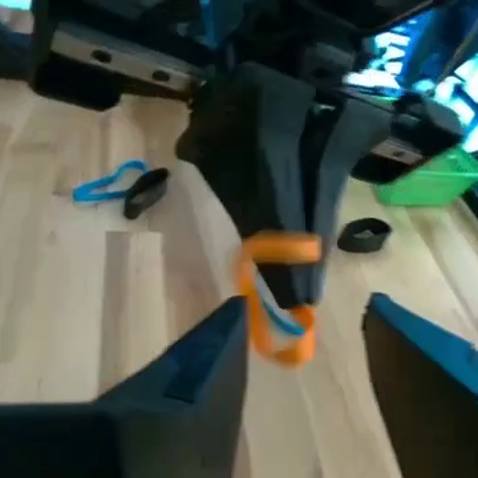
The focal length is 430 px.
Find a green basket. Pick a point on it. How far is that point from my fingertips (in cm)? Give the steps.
Where the fingertips would meet: at (313, 312), depth: about 10.9 cm
Green basket: at (432, 186), depth: about 46.2 cm
Forward = object depth - fingertip depth = 46.2 - 10.9 = 35.3 cm
Right of the fingertips: about 16.2 cm
Down from the fingertips: about -7.4 cm
Distance = sqrt(forward^2 + right^2 + down^2) = sqrt(35.3^2 + 16.2^2 + (-7.4)^2) = 39.5 cm
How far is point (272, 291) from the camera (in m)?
0.148
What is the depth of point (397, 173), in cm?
23.5
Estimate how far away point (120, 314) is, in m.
0.300
